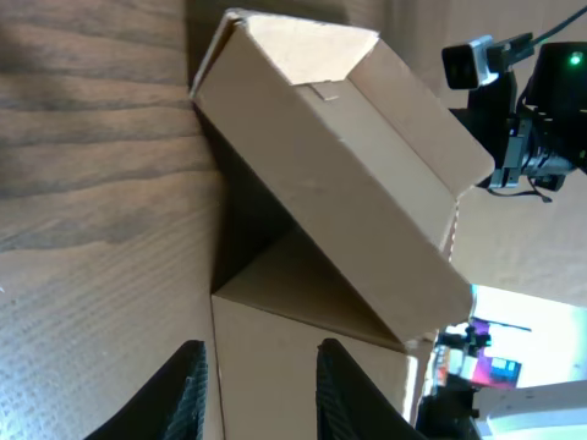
If you measured straight from the spot at pixel (x=483, y=44) to the spot at pixel (x=543, y=309) with a ruler, what would you get? A rough figure will do.
Answer:
about 107 in
Depth estimate for the spot at pixel (x=483, y=44), please. A rough figure will do.
Answer:
about 14 in
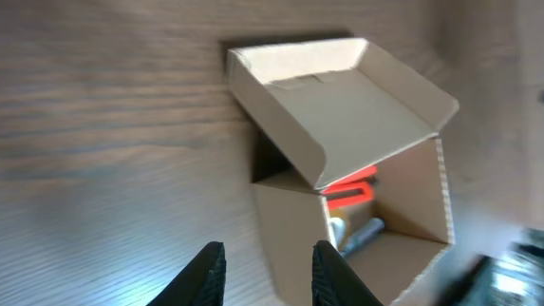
If you measured straight from the spot at pixel (x=417, y=109) to the spot at pixel (x=146, y=149) with a ruler, what would you get? A rough figure will do.
Answer:
about 12 in
Depth estimate for the spot at pixel (x=146, y=149), please. A rough figure will do.
Answer:
about 10 in
